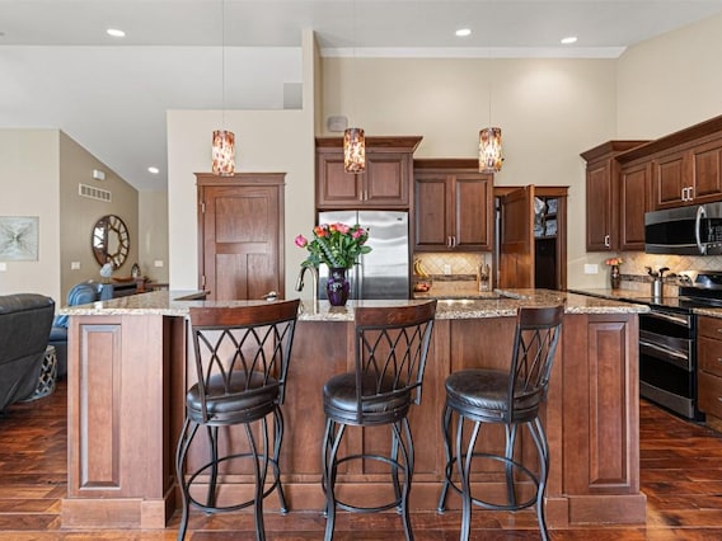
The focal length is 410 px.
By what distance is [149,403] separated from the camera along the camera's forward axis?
199cm

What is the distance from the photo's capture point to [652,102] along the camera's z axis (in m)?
4.53

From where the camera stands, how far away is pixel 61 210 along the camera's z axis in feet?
20.9

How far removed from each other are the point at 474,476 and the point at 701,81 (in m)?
4.40

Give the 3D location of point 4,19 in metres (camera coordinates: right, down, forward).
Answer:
(-3.65, -2.57, 4.11)

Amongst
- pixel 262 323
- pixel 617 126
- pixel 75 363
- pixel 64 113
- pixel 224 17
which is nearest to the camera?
pixel 262 323

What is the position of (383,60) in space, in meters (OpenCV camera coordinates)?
(0.26, -2.49, 4.82)

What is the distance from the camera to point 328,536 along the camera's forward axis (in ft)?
5.66

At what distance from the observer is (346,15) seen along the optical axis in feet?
13.2

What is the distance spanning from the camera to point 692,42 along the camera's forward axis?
4.11 metres

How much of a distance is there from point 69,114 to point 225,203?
12.7ft

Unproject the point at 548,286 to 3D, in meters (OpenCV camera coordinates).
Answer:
(2.43, 0.21, 5.31)

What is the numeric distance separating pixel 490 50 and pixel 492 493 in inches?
185

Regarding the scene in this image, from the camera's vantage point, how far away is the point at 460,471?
1.84 meters

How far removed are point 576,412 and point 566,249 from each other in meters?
3.39

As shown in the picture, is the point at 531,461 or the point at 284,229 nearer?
the point at 531,461

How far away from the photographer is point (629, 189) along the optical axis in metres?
4.40

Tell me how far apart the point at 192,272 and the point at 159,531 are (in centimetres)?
263

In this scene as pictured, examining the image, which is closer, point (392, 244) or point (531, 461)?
point (531, 461)

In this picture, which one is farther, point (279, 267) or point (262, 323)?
point (279, 267)

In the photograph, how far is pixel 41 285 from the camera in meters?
6.33

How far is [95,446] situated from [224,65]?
4.53 metres

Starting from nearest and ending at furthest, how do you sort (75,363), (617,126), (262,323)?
(262,323) → (75,363) → (617,126)
